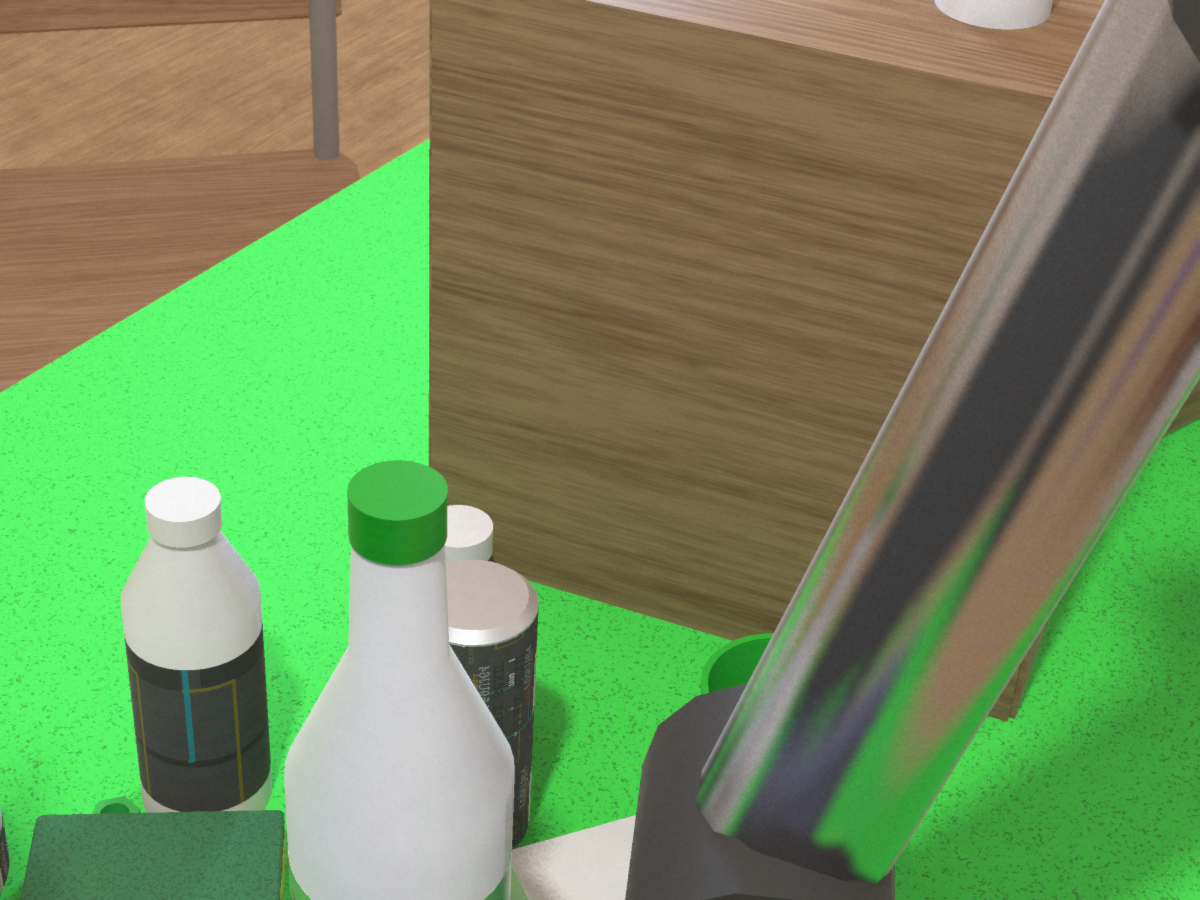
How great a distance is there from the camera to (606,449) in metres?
0.993

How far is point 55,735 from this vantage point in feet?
3.118

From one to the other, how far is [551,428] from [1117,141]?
0.531m

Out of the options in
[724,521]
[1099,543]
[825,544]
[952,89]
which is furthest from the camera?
[1099,543]

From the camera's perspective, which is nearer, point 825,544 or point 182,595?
point 825,544

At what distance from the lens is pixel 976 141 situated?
32.88 inches

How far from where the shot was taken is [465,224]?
95.3 centimetres

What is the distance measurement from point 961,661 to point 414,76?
298.7 cm

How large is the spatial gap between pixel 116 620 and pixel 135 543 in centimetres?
6.1

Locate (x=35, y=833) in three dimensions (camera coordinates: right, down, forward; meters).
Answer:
(-0.237, 0.161, 0.866)

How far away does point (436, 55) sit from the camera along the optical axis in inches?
35.81

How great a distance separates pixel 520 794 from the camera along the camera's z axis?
2.903 feet

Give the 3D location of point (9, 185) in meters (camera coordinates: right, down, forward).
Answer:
(-0.617, -0.276, 2.155)

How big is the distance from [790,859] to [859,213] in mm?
334

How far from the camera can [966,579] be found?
56.2 centimetres

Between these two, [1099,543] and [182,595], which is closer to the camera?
[182,595]

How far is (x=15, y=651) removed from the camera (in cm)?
99.5
